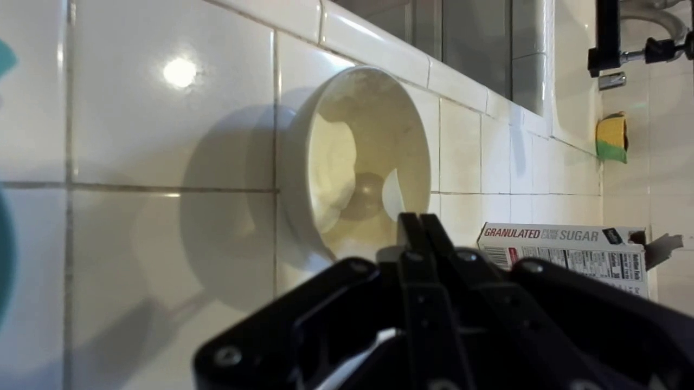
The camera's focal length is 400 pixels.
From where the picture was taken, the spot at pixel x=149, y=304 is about 19.3cm away.
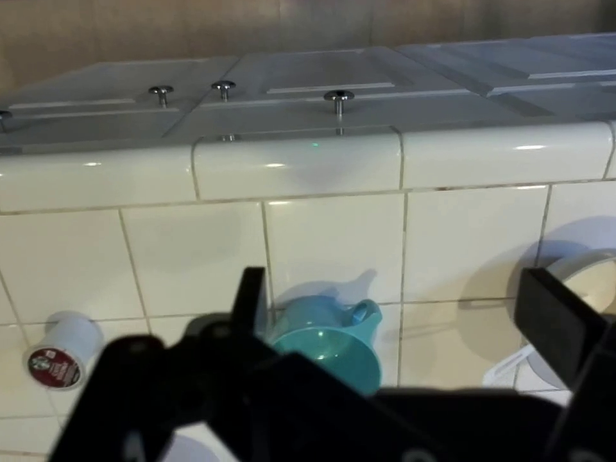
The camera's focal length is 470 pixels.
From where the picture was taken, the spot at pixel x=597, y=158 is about 35.4cm away.
